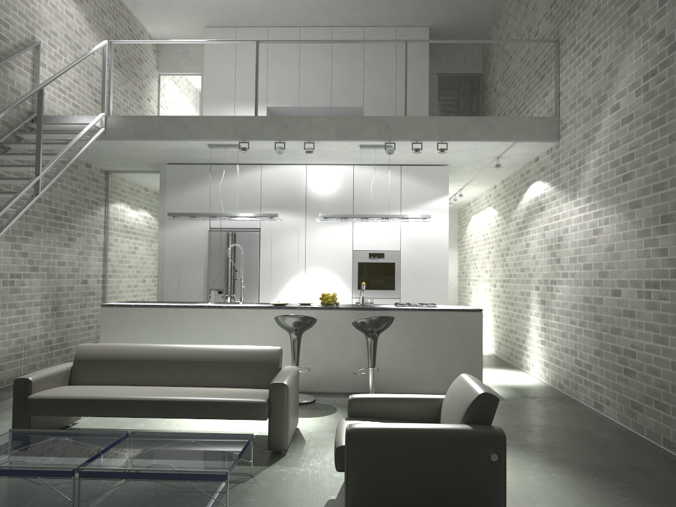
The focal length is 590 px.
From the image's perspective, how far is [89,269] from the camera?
8.90 m

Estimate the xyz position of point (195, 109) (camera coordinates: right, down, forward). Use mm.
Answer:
(-2876, -2916, 11834)

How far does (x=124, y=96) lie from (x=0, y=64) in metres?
3.67

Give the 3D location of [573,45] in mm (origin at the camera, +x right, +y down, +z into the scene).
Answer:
(2677, -2369, 6660)

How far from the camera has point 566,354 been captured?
6789 millimetres

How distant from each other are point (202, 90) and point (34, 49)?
15.2 feet

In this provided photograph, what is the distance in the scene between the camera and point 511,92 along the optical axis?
9.33m

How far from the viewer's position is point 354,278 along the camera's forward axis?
8.59 meters

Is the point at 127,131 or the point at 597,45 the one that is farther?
the point at 127,131

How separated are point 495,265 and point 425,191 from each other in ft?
8.31

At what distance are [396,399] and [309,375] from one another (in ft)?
9.68

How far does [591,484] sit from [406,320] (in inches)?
121

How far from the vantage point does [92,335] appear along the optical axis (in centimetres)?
901

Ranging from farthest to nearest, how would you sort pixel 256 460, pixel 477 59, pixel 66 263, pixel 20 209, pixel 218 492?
1. pixel 477 59
2. pixel 66 263
3. pixel 20 209
4. pixel 256 460
5. pixel 218 492

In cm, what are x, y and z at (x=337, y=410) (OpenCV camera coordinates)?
(-1, 156, 582)

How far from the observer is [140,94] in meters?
10.9

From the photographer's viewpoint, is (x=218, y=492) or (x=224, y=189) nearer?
(x=218, y=492)

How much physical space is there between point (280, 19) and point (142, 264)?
507cm

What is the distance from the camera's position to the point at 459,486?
3.00 m

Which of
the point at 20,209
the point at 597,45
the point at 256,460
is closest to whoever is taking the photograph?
the point at 256,460

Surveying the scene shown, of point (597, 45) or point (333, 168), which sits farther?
point (333, 168)

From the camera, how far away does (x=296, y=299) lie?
8.61 metres

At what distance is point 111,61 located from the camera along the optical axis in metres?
7.33
